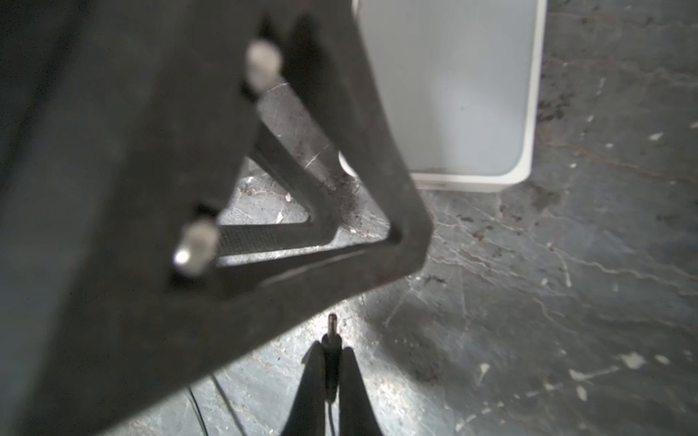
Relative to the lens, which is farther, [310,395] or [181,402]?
[181,402]

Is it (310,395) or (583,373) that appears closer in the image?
(310,395)

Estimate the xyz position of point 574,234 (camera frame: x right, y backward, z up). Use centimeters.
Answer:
(9.3, -9.4, -0.6)

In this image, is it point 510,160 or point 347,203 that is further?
point 347,203

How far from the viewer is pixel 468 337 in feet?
0.346

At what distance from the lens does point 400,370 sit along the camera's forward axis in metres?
0.114

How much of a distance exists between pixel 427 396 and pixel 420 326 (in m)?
0.029

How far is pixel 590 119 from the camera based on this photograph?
9.4cm

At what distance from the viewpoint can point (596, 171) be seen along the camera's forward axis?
93 millimetres

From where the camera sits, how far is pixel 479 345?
0.340 feet

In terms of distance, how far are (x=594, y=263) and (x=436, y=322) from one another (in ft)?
0.203

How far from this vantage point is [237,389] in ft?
0.477

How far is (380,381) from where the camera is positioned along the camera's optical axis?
117mm

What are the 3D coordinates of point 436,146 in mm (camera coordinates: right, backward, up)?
(38, -92, 25)

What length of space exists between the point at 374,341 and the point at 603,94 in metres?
0.133

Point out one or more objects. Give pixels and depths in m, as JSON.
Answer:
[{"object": "plug", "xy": [332, 336], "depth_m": 0.090}]

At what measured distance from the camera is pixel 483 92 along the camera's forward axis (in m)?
0.087

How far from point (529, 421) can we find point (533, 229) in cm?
7.2
